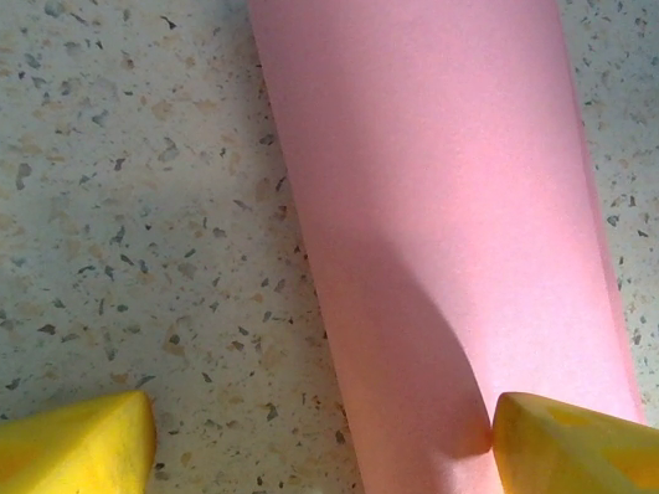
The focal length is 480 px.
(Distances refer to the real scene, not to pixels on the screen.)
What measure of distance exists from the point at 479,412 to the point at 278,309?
0.046 metres

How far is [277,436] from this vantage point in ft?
0.337

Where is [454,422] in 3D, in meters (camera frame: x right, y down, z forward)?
(0.024, 0.034, 0.094)

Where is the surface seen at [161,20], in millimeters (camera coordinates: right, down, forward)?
(-35, -48, 99)

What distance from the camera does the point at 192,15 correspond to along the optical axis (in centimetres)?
10.2

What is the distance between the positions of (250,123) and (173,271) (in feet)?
0.117

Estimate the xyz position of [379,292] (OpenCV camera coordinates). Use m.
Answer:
(0.009, 0.009, 0.092)

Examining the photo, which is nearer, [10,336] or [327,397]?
[10,336]

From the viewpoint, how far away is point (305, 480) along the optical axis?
0.343 feet

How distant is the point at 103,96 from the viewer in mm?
94

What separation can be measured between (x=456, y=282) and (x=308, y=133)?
4.1 cm

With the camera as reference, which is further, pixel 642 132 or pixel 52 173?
pixel 642 132

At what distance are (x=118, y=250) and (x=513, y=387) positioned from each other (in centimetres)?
8.6

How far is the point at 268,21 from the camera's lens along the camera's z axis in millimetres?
95

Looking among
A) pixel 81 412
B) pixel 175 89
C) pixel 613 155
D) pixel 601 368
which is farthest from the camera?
pixel 613 155

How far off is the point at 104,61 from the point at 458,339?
9.0cm

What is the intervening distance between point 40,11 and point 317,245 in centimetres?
7.1

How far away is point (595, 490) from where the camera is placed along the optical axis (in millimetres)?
62

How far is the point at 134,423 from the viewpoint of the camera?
8.6 centimetres

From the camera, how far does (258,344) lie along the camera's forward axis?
10.3 cm

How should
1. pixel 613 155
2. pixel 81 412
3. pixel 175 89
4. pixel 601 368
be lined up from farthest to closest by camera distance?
pixel 613 155
pixel 601 368
pixel 175 89
pixel 81 412

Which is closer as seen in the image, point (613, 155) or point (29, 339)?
point (29, 339)

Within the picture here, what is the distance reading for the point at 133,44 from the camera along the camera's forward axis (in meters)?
0.097
